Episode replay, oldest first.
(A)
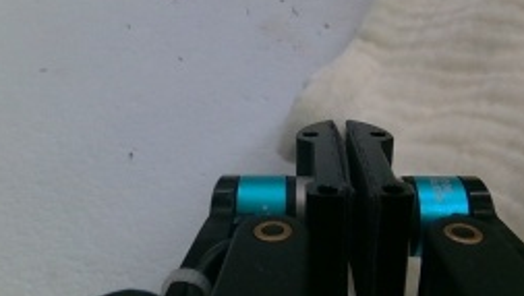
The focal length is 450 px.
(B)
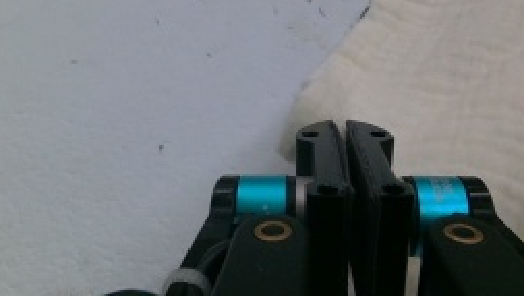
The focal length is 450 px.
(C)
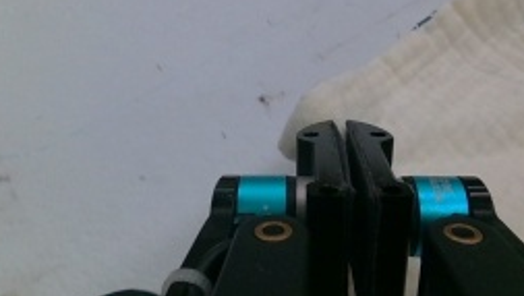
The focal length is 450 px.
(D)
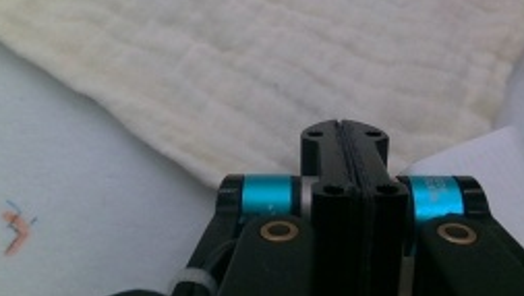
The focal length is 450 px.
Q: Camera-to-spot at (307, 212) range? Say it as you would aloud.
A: eighty millimetres
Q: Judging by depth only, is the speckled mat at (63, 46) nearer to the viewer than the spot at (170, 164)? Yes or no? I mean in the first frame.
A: no
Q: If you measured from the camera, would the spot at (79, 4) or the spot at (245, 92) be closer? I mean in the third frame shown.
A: the spot at (245, 92)
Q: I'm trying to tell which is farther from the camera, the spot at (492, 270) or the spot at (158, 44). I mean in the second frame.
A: the spot at (158, 44)
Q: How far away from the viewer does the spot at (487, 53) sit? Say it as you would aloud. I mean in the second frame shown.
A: one hundred seventy-seven millimetres
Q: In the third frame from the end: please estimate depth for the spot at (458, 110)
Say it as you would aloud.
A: one hundred sixty-two millimetres
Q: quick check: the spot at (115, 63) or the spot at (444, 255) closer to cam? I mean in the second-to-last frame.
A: the spot at (444, 255)
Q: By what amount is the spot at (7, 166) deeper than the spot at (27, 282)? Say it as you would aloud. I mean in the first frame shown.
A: twenty-five millimetres
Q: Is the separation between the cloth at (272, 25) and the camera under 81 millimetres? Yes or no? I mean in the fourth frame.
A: no
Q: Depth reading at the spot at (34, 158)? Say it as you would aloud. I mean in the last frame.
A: one hundred fourteen millimetres
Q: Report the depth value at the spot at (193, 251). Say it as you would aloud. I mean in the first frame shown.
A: seventy-six millimetres
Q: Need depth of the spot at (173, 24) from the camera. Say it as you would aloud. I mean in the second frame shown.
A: one hundred ninety-six millimetres
